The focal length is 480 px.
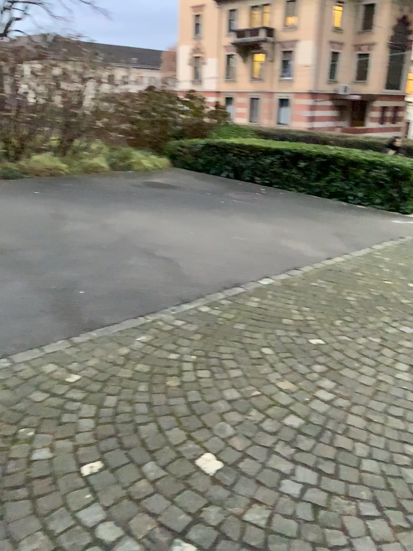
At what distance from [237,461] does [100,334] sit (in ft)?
4.72

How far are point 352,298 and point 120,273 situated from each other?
2041 millimetres

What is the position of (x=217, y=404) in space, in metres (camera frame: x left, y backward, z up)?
(-0.06, -2.54, -0.68)

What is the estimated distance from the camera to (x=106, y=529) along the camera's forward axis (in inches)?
70.2

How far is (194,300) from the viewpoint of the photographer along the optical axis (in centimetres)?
384

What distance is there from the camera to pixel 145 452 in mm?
2175

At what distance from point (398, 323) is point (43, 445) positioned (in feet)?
8.65

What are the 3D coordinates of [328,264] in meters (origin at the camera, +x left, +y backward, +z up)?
(-1.23, -4.87, 0.11)

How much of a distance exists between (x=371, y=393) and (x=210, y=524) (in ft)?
4.24

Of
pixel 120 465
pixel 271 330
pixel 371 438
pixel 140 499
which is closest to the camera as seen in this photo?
pixel 140 499

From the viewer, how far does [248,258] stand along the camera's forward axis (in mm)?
4933

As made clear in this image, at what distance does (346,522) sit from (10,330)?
2396 mm

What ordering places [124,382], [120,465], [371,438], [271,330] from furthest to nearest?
[271,330]
[124,382]
[371,438]
[120,465]

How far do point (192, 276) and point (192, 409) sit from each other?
1.99 m

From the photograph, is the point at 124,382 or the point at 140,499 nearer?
the point at 140,499

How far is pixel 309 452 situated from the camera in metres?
2.22

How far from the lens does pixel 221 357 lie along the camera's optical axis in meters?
3.02

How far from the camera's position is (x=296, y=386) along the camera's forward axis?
274 centimetres

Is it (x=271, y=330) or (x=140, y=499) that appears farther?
(x=271, y=330)

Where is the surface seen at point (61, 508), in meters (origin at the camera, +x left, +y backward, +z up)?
(0.56, -1.86, -0.90)

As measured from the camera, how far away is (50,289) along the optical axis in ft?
12.9

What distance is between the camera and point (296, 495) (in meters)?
1.98
